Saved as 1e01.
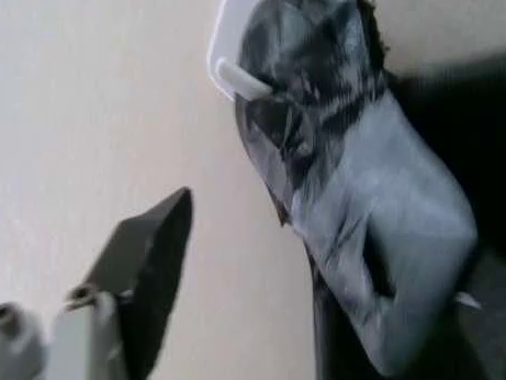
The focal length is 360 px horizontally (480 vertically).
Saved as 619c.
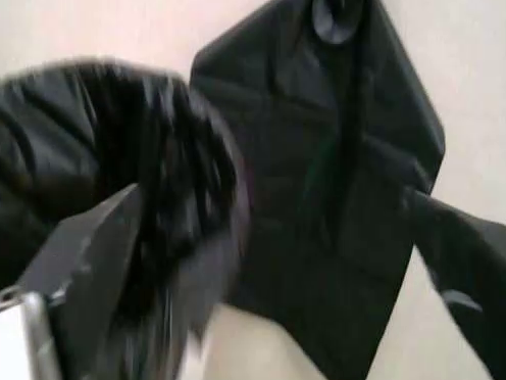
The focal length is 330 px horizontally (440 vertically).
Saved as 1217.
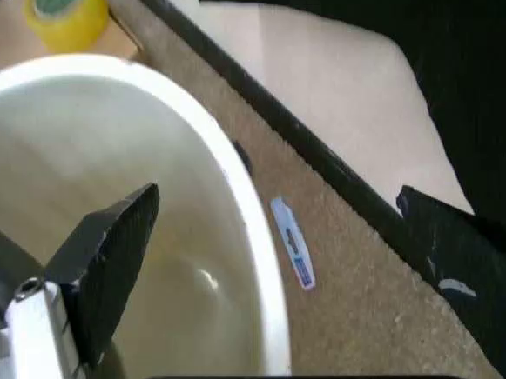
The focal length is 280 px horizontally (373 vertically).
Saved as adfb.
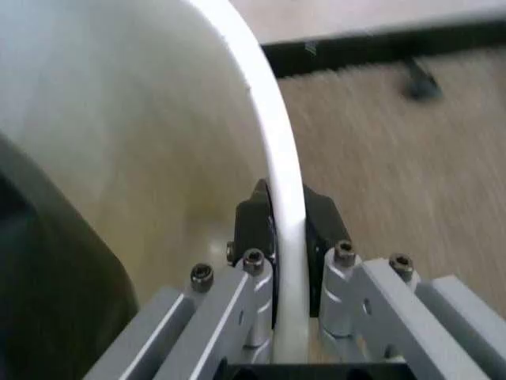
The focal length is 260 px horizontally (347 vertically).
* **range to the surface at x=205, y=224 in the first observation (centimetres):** 22
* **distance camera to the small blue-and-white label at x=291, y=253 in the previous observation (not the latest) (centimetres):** 40
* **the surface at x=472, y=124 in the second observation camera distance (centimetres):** 39
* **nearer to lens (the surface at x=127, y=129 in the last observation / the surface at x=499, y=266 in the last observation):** surface at x=127, y=129 in the last observation
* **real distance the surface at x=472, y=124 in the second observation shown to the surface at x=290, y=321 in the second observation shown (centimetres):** 28
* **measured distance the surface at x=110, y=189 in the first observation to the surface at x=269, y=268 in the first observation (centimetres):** 13
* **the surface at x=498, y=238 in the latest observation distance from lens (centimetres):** 30
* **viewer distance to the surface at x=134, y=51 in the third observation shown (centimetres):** 45
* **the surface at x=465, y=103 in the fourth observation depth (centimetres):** 36
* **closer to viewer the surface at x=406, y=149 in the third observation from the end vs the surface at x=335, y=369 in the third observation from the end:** surface at x=406, y=149 in the third observation from the end
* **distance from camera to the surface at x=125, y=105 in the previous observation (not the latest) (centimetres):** 17
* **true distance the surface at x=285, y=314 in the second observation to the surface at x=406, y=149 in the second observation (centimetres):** 22
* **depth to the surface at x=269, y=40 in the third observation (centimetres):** 34
